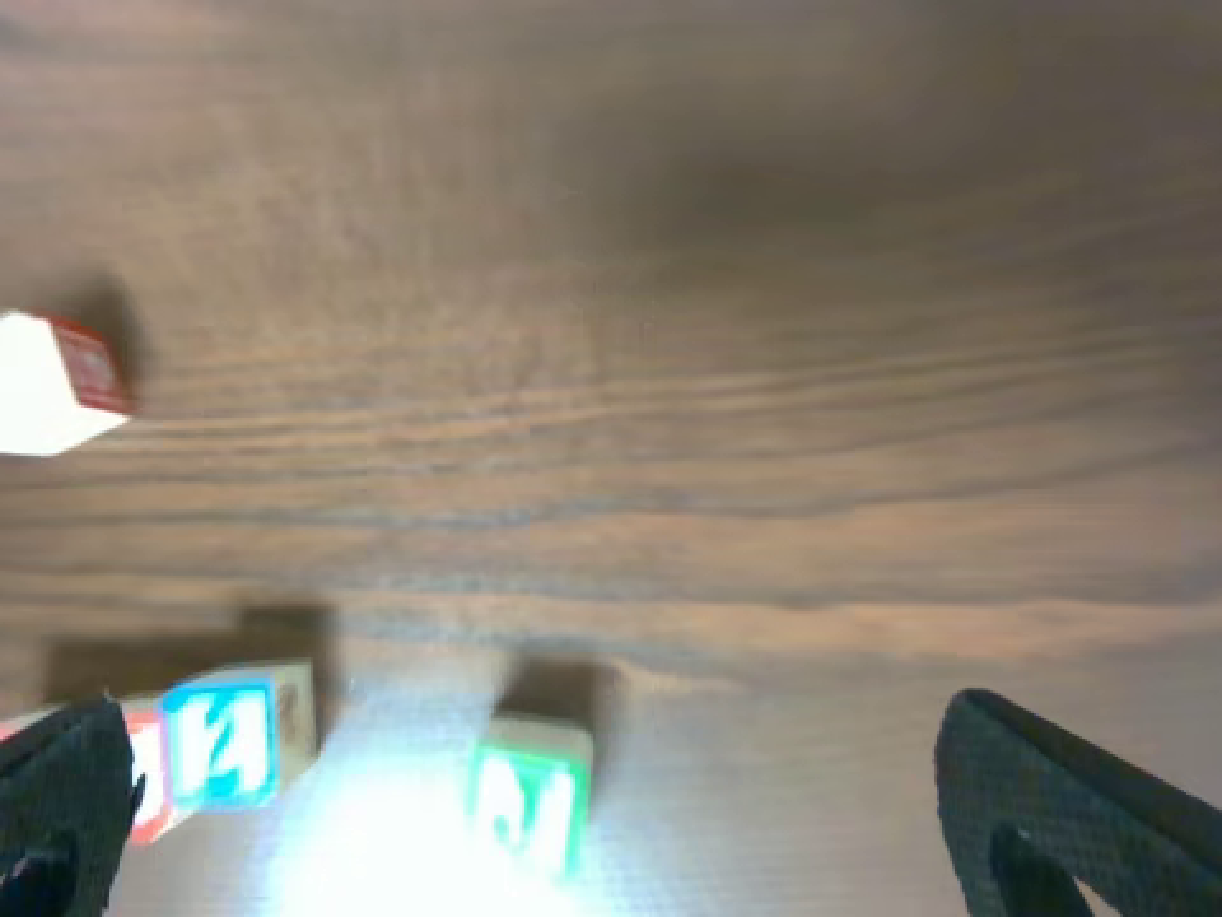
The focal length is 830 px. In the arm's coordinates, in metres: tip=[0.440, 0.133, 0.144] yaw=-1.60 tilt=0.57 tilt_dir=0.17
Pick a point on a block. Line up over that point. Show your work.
Block: at (29, 385)
Where the gripper would land: (585, 640)
Error right in the picture ≈ -0.153 m
Error up in the picture ≈ 0.070 m
Picture right, in the arm's axes = (cos(yaw), sin(yaw)) = (cos(-1.60), sin(-1.60)) = (-0.029, -1.000)
Picture up, in the arm's axes = (-sin(yaw), cos(yaw)) = (1.000, -0.029)
Move = error right × picture right + error up × picture up = -0.153 × (-0.029, -1.000) + 0.070 × (1.000, -0.029) = (0.074, 0.151) m
Goal = tip + move = (0.440, 0.133) + (0.074, 0.151) = (0.514, 0.284) m
Length of the move = √(0.074² + 0.151²) = 0.168 m
Lined up already (within 0.02 m)? 0.168 ≥ 0.02, so no
